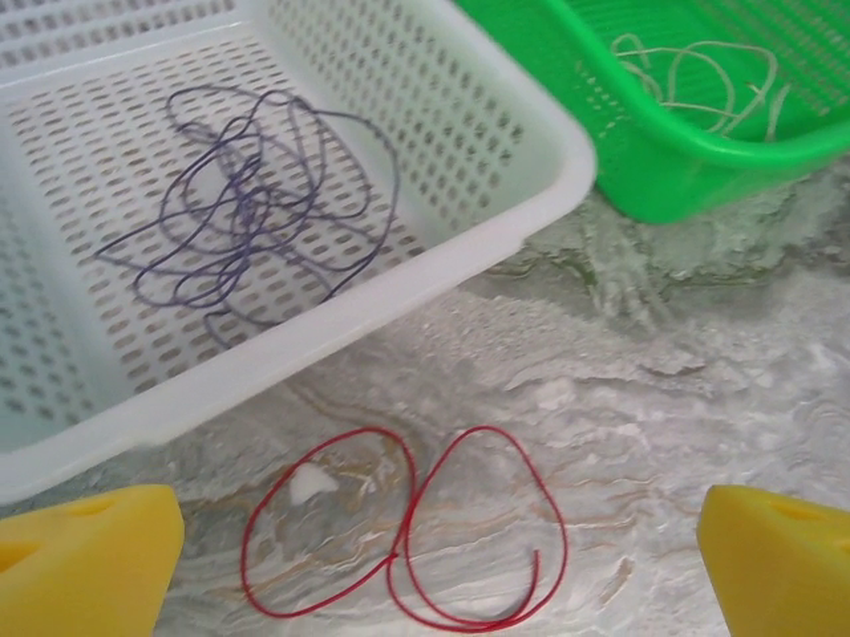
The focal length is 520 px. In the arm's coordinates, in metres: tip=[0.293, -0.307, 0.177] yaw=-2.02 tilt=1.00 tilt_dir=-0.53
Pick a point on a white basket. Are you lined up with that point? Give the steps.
White basket: pixel (565, 166)
Where the gripper would land if lowered vertically: (393, 587)
Gap right in the picture ≈ 0.058 m
Gap up in the picture ≈ 0.148 m
Picture right, in the arm's axes = (cos(yaw), sin(yaw)) = (cos(-2.02), sin(-2.02)) = (-0.434, -0.901)
Picture up, in the arm's axes = (-sin(yaw), cos(yaw)) = (0.901, -0.434)
Move = gap right · picture right + gap up · picture up = 0.058 · (-0.434, -0.901) + 0.148 · (0.901, -0.434) = (0.108, -0.116) m
Goal = tip + move = (0.293, -0.307) + (0.108, -0.116) = (0.401, -0.423) m
Length of the move = √(0.108² + (-0.116)²) = 0.158 m
Lined up (within 0.02 m)? 0.158 ≥ 0.02, so no
